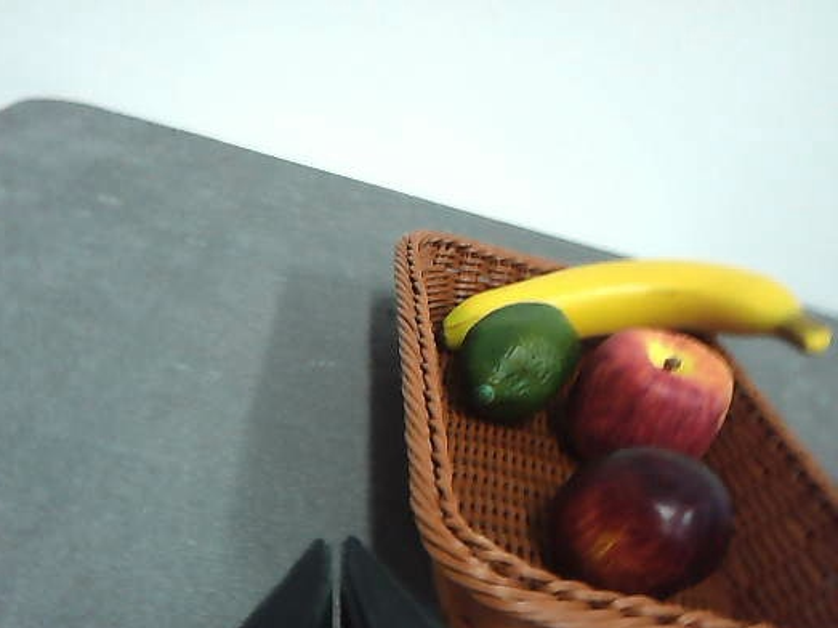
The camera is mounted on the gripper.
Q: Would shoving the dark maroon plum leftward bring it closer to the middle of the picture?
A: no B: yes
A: B
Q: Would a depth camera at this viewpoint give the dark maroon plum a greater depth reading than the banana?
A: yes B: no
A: B
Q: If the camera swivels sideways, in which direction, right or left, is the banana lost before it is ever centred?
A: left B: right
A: A
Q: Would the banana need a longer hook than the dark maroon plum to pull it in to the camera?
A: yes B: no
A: A
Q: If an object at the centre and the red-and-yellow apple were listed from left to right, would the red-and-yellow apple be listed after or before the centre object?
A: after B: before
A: A
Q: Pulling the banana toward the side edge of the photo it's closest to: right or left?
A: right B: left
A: A
